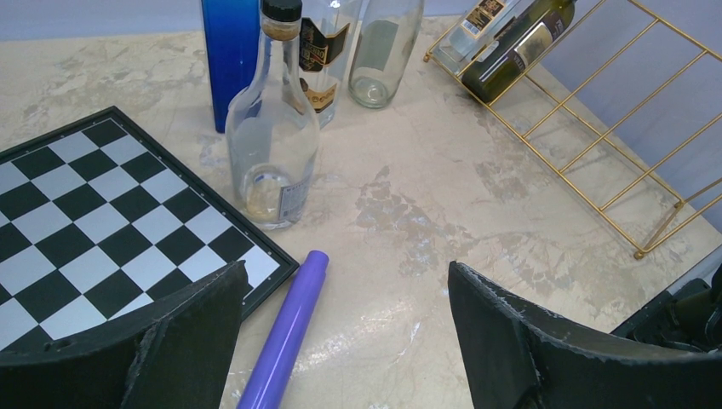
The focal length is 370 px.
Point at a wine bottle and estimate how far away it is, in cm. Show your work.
Location: (530, 34)
Opposite edges: (506, 29), (536, 58)
Size in the image = sqrt((536 - 506)^2 + (58 - 29)^2) = 42 px
Physical size ≈ 7.1 cm
Distance = focal length * physical size / size in the image = 370 * 7.1 / 42 = 62.5 cm
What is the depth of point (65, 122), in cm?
44.7
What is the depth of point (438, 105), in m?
0.650
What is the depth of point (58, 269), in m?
0.333
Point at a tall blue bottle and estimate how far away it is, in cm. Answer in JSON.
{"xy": [232, 27], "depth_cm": 38.4}
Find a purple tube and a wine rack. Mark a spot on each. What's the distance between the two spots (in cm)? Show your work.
Purple tube: pixel (264, 388), depth ≈ 31.1 cm
Wine rack: pixel (657, 236), depth ≈ 58.9 cm
Difference across the image ≈ 57.2 cm
Depth difference = 58.9 - 31.1 = 27.8 cm
Straight-line distance = sqrt(difference across the image^2 + depth difference^2) = sqrt(57.2^2 + 27.8^2) = 63.6 cm
